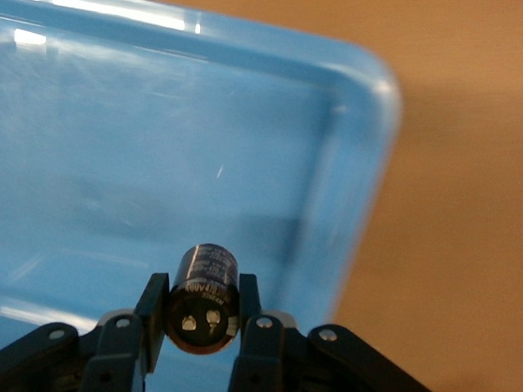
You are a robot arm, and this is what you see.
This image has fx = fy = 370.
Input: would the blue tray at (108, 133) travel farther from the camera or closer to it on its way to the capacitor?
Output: closer
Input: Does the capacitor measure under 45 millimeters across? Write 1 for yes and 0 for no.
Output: 1
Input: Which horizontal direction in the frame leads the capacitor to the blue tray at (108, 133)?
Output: left
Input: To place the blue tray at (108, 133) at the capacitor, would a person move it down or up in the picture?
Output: down
